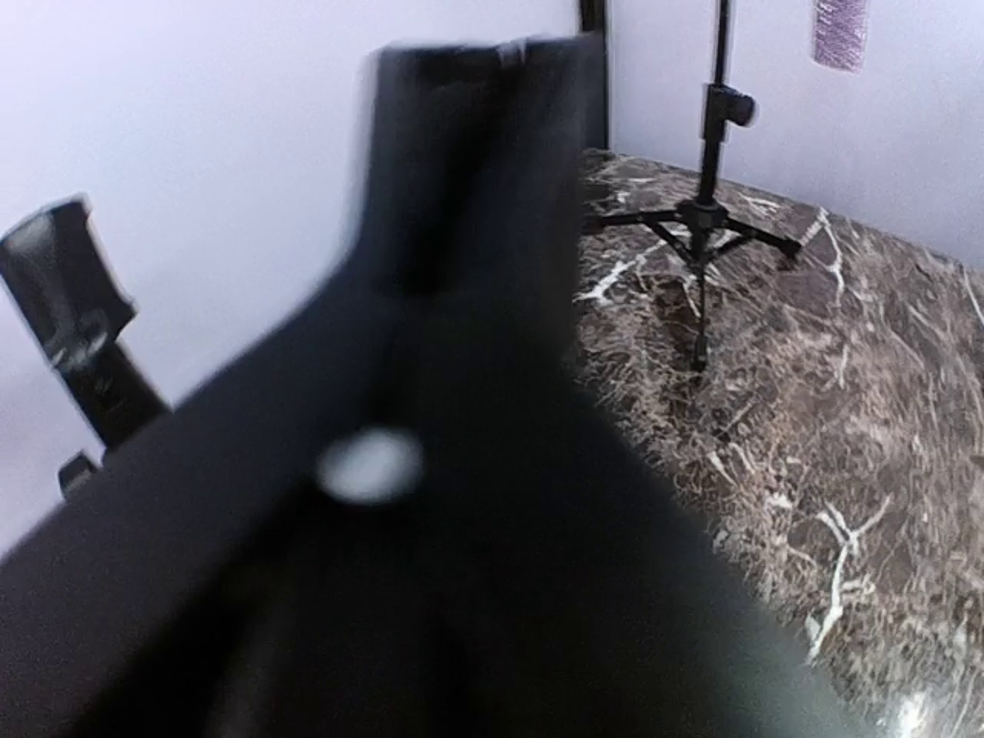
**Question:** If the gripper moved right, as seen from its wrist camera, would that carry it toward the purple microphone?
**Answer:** yes

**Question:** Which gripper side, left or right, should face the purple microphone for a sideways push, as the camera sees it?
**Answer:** right

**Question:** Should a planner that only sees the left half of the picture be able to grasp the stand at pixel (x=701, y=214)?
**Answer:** no

